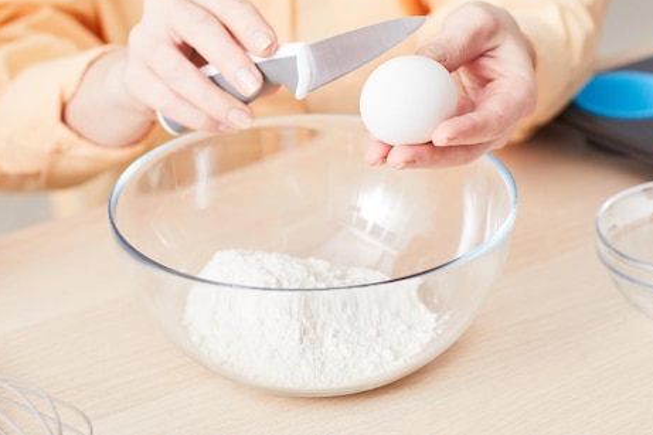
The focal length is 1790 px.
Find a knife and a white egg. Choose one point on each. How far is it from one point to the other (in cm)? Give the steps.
Knife: pixel (315, 60), depth ≈ 87.6 cm
White egg: pixel (407, 99), depth ≈ 87.7 cm
Gap across the image ≈ 4.9 cm
Depth gap = 87.7 - 87.6 = 0.1 cm
Straight-line distance = √(gap across the image² + depth gap²) = √(4.9² + 0.1²) = 4.9 cm
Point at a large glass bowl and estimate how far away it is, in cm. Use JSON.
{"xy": [299, 245], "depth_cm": 95.9}
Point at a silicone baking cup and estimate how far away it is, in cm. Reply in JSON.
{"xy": [631, 95], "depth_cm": 112.5}
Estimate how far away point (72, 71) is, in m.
1.06
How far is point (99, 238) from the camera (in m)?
1.01
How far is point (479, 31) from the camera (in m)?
0.95
